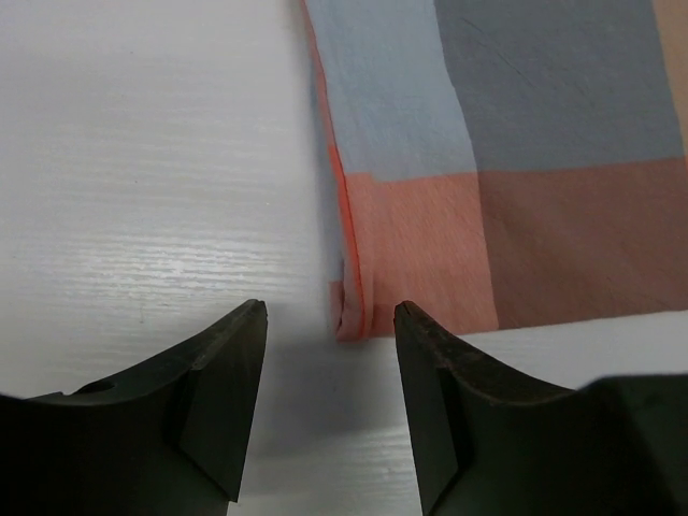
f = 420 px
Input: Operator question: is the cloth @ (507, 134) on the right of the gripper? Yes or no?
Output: Yes.
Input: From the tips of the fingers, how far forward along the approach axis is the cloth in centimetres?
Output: 7 cm.
